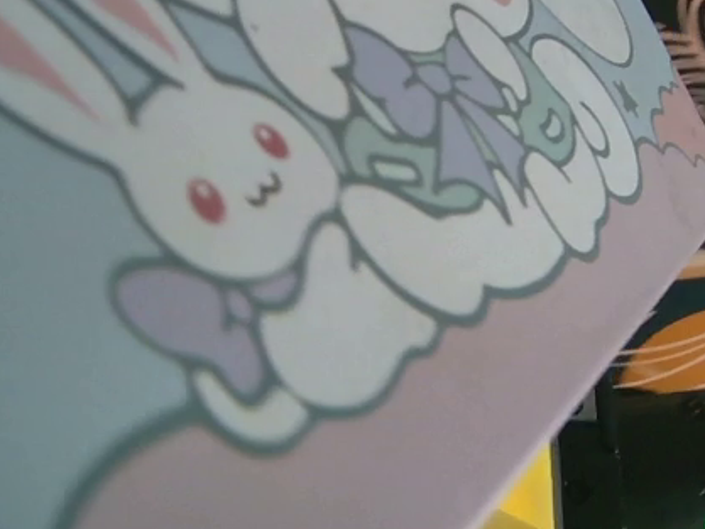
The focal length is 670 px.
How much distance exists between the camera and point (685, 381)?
26.40 inches

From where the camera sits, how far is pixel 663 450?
0.726 ft

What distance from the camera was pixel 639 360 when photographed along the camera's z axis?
2.238 ft

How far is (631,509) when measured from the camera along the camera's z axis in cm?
21.7

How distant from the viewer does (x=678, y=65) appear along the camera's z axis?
0.70 meters

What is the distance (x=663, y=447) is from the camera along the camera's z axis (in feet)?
0.73

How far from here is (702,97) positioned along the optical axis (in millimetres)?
695
